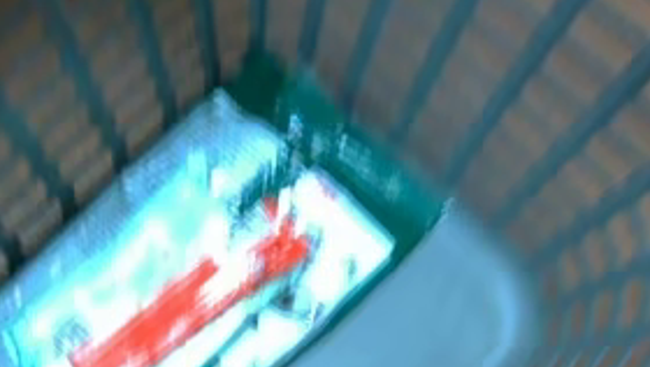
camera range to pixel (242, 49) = 390 millimetres
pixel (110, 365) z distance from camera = 331 millimetres
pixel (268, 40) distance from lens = 394 millimetres
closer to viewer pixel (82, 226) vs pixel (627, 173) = pixel (627, 173)
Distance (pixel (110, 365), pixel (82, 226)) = 77 millimetres
